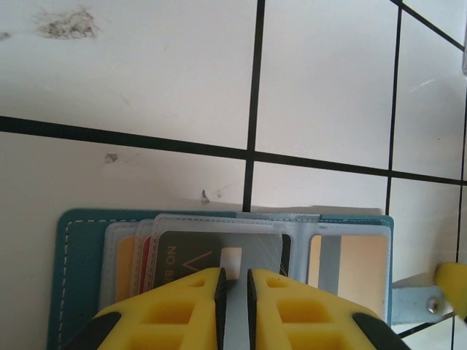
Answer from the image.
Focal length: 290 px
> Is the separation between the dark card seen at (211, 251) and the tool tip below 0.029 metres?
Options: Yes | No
Yes
